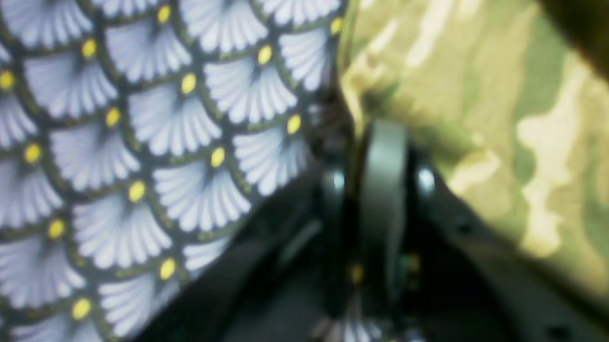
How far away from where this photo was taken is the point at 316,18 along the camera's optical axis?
167 mm

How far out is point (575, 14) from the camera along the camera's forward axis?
6.02 inches

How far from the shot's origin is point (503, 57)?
153mm

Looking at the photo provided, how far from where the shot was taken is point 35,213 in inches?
6.27

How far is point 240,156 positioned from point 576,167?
4.50 inches

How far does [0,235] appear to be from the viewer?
0.521 ft

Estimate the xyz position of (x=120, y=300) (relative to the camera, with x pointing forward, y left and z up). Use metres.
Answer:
(0.152, 0.058, -0.042)

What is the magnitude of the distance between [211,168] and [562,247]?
116 millimetres

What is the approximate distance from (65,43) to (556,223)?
177 millimetres

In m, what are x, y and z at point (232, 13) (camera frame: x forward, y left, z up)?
(0.169, 0.025, 0.056)

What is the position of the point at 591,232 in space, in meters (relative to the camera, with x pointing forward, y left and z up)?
(0.135, -0.093, -0.020)

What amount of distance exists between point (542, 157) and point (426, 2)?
67 mm

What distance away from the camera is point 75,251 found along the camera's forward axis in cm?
15.6

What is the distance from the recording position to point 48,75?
169 mm

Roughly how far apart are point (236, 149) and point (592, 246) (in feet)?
0.40

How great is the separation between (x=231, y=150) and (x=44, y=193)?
0.203 feet

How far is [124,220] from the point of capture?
0.16 meters

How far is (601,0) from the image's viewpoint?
150 mm
